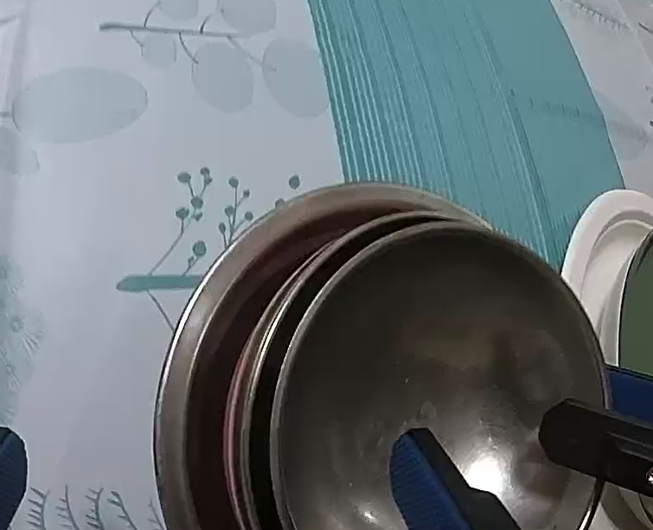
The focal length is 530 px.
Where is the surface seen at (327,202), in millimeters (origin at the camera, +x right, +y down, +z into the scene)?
(1, -18, 155)

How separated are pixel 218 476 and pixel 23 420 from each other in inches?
3.03

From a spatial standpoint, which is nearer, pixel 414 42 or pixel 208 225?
pixel 208 225

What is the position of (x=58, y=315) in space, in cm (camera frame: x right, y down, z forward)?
(-9.0, 1.7, 16.2)

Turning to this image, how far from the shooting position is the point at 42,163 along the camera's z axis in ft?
0.571

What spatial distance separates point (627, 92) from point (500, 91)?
0.607ft

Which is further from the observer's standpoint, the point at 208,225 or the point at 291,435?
the point at 208,225

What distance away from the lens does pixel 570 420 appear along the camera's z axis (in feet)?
0.464

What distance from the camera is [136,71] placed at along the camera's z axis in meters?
0.201

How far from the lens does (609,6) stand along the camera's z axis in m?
0.438

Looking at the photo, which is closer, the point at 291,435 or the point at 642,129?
the point at 291,435

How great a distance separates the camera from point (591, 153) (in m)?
0.323

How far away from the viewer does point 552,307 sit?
154 mm

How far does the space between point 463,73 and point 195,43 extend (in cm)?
15.3

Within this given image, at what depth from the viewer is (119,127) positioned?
0.627 ft

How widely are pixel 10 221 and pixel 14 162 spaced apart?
0.079 feet

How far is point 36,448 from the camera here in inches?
5.78

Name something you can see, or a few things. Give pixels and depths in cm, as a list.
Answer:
- table (118, 54): 20.0 cm
